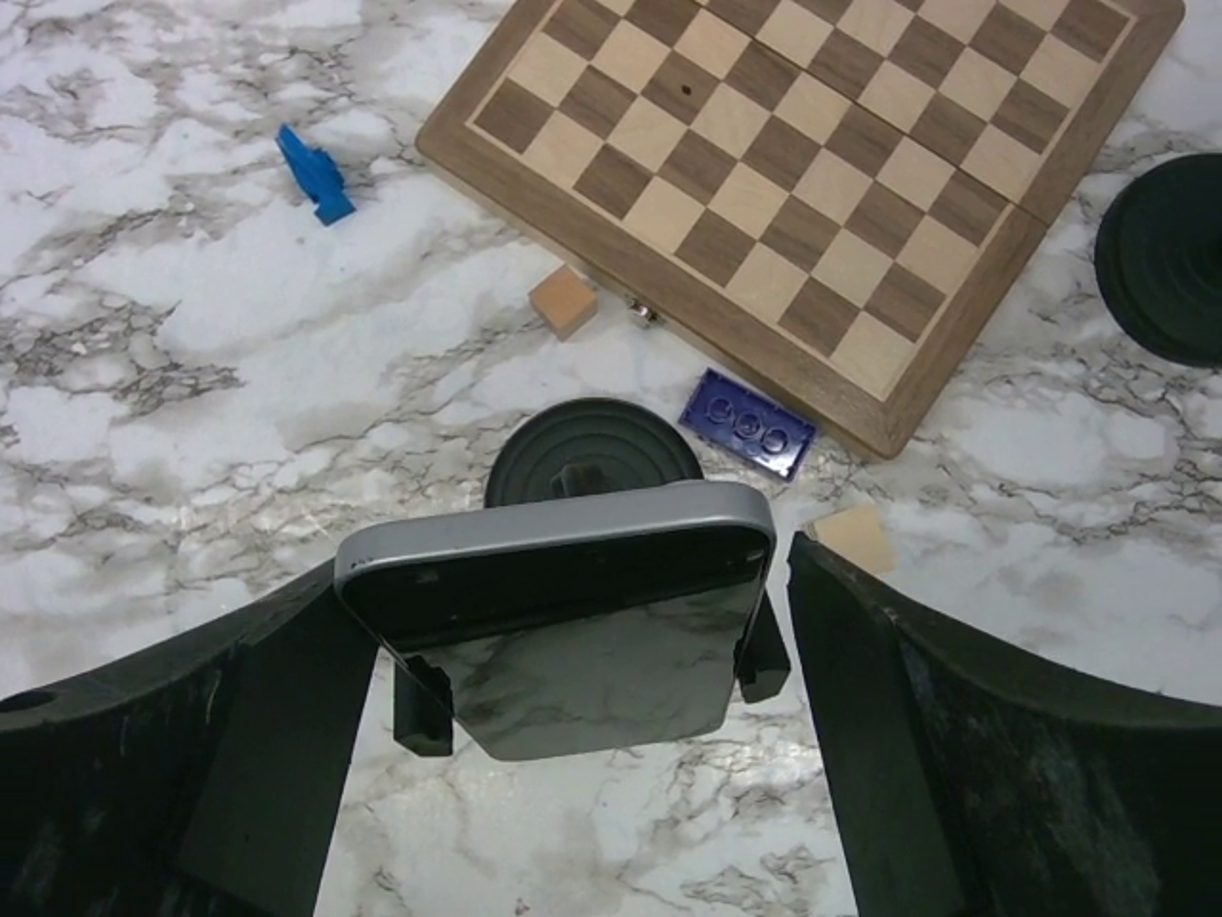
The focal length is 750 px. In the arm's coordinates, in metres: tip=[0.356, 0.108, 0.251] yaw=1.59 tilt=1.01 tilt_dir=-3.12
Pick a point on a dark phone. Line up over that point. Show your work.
Dark phone: pixel (564, 612)
Spot straight below the gripper: (585, 561)
Error right in the picture: about -0.003 m
Error up in the picture: about -0.008 m
Picture right, in the arm's axes = (cos(yaw), sin(yaw)) = (cos(1.59), sin(1.59)) = (-0.019, 1.000)
Picture up, in the arm's axes = (-sin(yaw), cos(yaw)) = (-1.000, -0.019)
Move = error right * picture right + error up * picture up = -0.003 * (-0.019, 1.000) + (-0.008) * (-1.000, -0.019) = (0.008, -0.003) m
New position = tip + move = (0.356, 0.108) + (0.008, -0.003) = (0.364, 0.105) m
Distance to move = sqrt(0.008^2 + (-0.003)^2) = 0.009 m
Lined up before the move (within 0.02 m)? 0.009 < 0.02, so yes
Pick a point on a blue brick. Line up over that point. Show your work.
Blue brick: pixel (753, 423)
Spot straight below the gripper: (585, 561)
Error right in the picture: about 0.072 m
Error up in the picture: about 0.070 m
Picture right, in the arm's axes = (cos(yaw), sin(yaw)) = (cos(1.59), sin(1.59)) = (-0.019, 1.000)
Picture up, in the arm's axes = (-sin(yaw), cos(yaw)) = (-1.000, -0.019)
Move = error right * picture right + error up * picture up = 0.072 * (-0.019, 1.000) + 0.070 * (-1.000, -0.019) = (-0.071, 0.071) m
New position = tip + move = (0.356, 0.108) + (-0.071, 0.071) = (0.285, 0.179) m
Distance to move = sqrt((-0.071)^2 + 0.071^2) = 0.100 m
Lined up before the move (within 0.02 m)? 0.100 >= 0.02, so no
